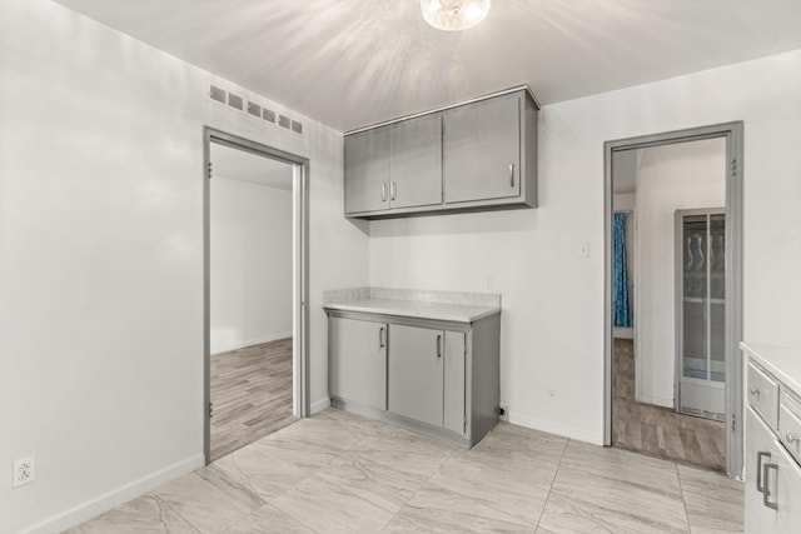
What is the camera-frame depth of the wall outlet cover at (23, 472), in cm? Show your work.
Edge pixels: (23, 457), (23, 485)
True span across the line of sight ~ 12.4 cm
Span in pixels = 485 - 457 = 28 px
Focal length ~ 370 px
Depth = focal length * true span / span in pixels = 370 * 12.4 / 28 = 163.9 cm
